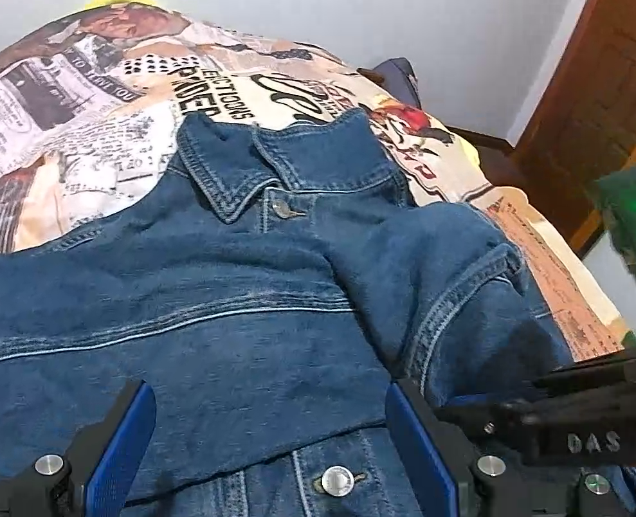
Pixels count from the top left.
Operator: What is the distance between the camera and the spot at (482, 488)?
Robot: Roughly 6.7 cm.
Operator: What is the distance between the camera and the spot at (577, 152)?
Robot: Roughly 171.3 cm.
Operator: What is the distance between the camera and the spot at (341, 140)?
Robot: Roughly 36.0 cm.
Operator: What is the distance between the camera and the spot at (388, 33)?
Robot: Roughly 150.1 cm.
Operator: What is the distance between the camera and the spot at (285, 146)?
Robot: Roughly 34.2 cm.
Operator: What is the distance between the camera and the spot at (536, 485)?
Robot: Roughly 6.8 cm.
